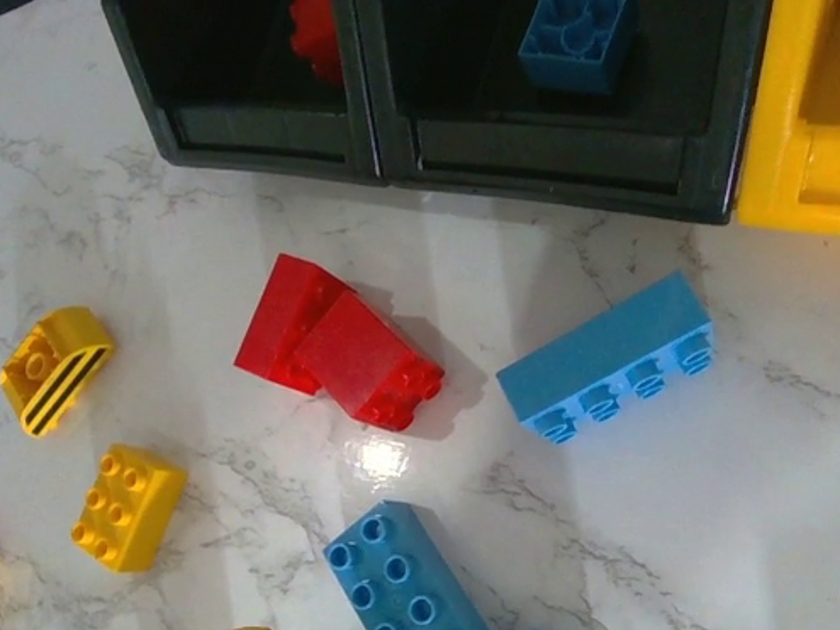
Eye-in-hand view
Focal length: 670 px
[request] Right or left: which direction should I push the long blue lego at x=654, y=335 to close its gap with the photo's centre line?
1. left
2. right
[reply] 1
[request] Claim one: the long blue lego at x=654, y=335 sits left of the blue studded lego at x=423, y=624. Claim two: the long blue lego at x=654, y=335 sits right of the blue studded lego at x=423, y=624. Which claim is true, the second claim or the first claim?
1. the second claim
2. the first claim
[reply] 1
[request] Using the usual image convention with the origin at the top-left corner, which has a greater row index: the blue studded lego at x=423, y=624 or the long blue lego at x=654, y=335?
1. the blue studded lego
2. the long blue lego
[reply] 1
